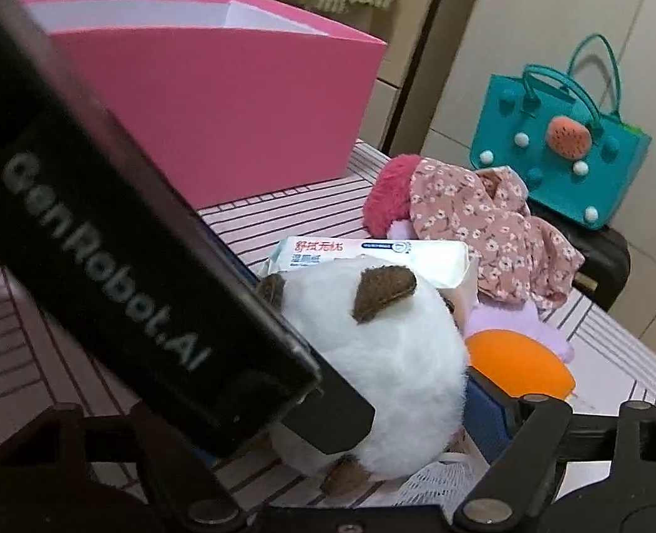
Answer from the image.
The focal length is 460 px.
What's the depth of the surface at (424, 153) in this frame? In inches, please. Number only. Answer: 44.0
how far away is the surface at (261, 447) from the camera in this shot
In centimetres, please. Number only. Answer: 16.0
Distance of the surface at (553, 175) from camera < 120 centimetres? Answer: yes
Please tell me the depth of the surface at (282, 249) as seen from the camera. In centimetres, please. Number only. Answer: 19.4
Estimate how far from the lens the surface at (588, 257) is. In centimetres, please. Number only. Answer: 73.8
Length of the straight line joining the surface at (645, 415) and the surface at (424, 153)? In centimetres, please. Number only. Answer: 109.9
